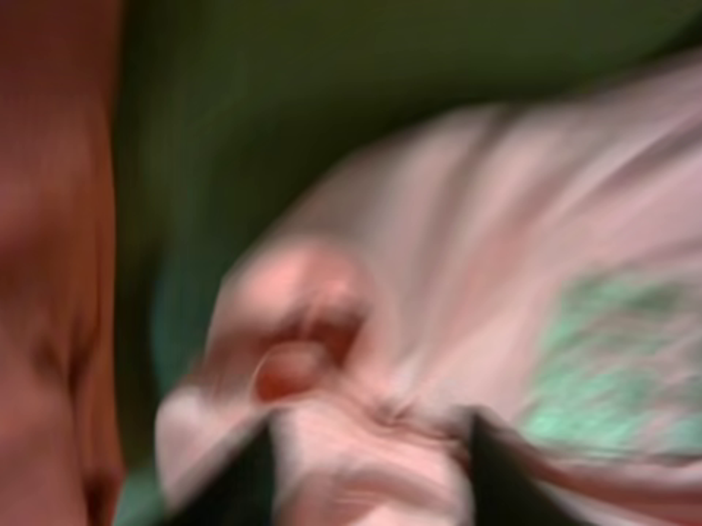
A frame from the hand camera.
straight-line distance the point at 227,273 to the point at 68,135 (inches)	3
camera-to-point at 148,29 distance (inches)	7
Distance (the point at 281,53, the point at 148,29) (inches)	2
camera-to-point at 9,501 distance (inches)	7
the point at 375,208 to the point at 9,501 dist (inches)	7
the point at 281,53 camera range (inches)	7
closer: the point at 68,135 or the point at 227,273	point at 68,135
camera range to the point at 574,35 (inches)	7
